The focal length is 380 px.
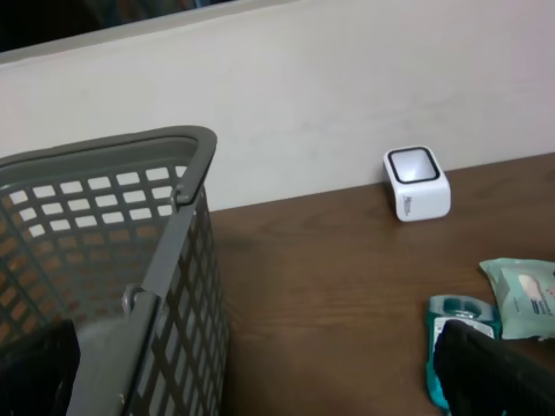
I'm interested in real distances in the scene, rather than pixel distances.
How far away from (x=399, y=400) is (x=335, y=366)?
74mm

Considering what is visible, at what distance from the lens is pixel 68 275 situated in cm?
45.4

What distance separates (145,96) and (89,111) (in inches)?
4.23

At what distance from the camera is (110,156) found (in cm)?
38.1

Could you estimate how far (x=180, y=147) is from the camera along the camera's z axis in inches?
14.51

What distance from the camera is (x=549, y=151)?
2.497 feet

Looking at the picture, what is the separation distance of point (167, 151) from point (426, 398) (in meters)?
0.365

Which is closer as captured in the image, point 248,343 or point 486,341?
point 486,341

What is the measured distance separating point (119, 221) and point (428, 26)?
0.573 meters

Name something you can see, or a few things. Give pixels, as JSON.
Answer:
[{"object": "grey mesh plastic basket", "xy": [54, 220]}]

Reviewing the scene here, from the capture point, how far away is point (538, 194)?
0.655 meters

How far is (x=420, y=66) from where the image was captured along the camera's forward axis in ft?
2.172

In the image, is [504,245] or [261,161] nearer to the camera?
[504,245]

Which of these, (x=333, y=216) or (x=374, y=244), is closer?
(x=374, y=244)

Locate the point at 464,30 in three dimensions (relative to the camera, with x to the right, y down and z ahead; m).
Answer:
(0.309, -0.295, 0.639)

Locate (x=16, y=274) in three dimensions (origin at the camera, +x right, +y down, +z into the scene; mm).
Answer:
(-304, 77, 415)

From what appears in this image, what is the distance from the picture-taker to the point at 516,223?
600 mm

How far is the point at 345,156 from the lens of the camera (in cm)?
73.6
